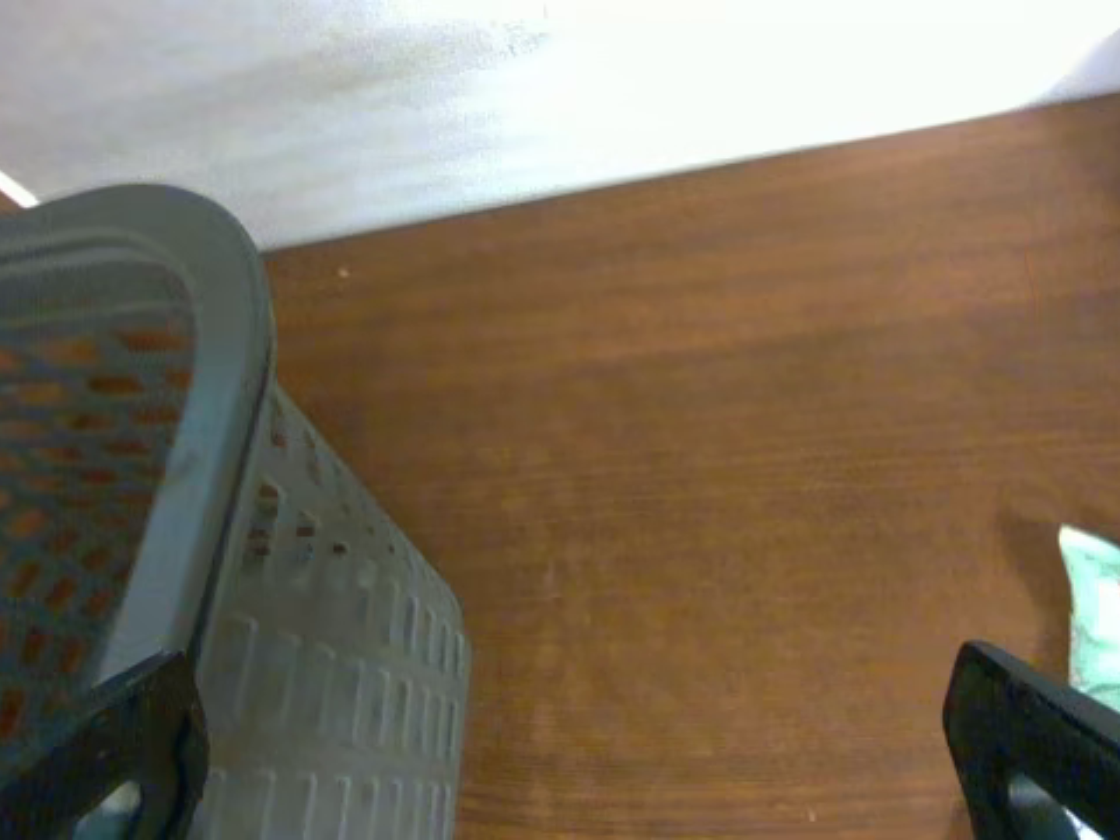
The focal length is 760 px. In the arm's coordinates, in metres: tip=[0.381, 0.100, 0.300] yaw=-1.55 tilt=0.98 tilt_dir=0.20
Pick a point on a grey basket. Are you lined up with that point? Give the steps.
Grey basket: at (101, 512)
Where the gripper would land if it went straight down: (741, 794)
Offset right in the picture ~ -0.304 m
Offset up in the picture ~ 0.127 m
Picture right, in the arm's axes = (cos(yaw), sin(yaw)) = (cos(-1.55), sin(-1.55)) = (0.021, -1.000)
Picture up, in the arm's axes = (-sin(yaw), cos(yaw)) = (1.000, 0.021)
Move = offset right * picture right + offset up * picture up = -0.304 * (0.021, -1.000) + 0.127 * (1.000, 0.021) = (0.121, 0.307) m
Target = tip + move = (0.381, 0.100) + (0.121, 0.307) = (0.502, 0.407) m
Length of the move = sqrt(0.121**2 + 0.307**2) = 0.330 m
Lined up (within 0.02 m)? 0.330 >= 0.02, so no
